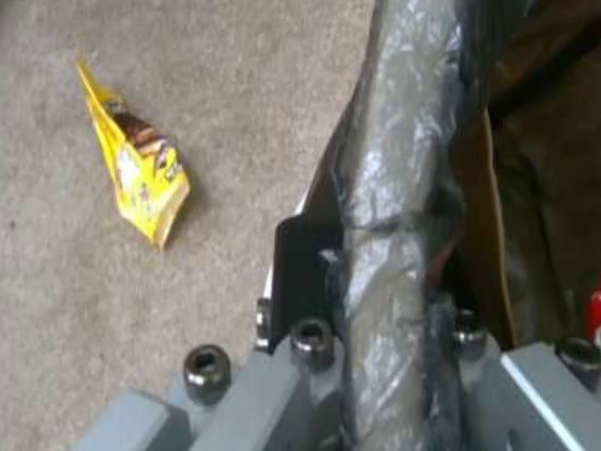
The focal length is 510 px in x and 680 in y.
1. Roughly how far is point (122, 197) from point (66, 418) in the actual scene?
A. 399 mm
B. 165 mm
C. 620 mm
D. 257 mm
B
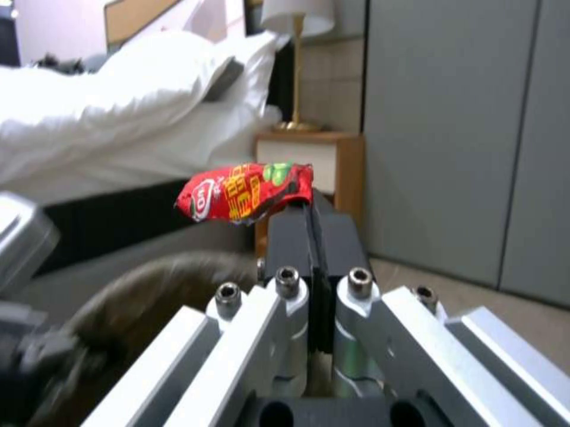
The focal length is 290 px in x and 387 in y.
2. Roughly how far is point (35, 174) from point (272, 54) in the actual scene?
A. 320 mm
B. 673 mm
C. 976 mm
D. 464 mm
C
